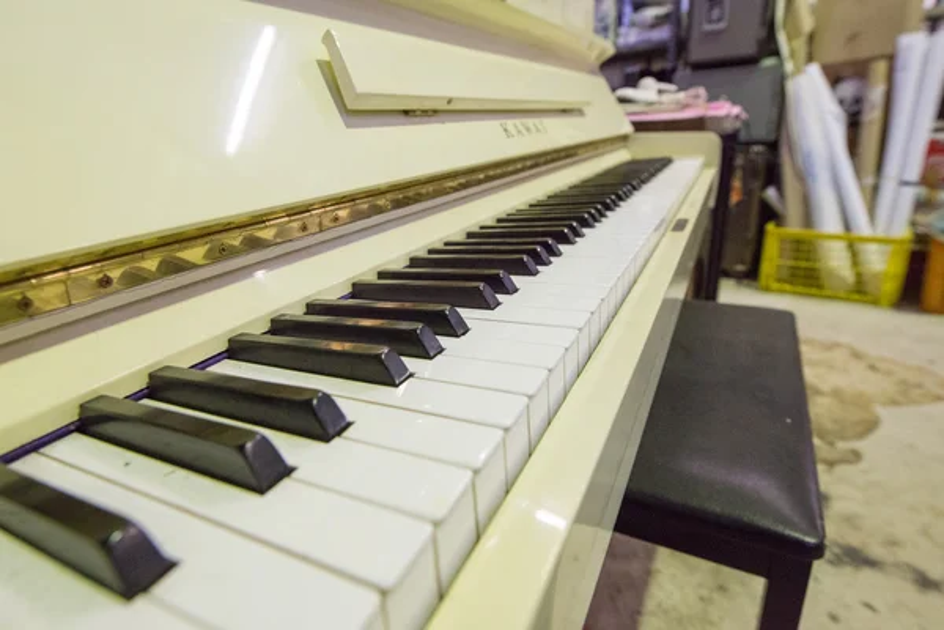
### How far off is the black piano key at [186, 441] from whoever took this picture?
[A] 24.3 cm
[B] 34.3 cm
A

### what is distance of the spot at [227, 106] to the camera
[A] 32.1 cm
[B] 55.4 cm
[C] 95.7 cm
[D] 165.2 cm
A

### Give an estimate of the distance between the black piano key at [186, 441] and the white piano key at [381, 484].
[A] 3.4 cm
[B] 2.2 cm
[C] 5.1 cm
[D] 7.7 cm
D

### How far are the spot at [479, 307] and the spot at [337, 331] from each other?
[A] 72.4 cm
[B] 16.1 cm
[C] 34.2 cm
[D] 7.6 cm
D

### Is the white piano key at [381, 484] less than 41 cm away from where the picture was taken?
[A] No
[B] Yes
B

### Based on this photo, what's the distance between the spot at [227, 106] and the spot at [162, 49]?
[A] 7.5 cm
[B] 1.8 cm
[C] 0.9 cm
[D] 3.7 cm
D

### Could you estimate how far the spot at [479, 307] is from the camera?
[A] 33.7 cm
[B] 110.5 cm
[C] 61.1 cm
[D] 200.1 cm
A

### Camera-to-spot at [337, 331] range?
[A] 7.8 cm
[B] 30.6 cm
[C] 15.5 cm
B

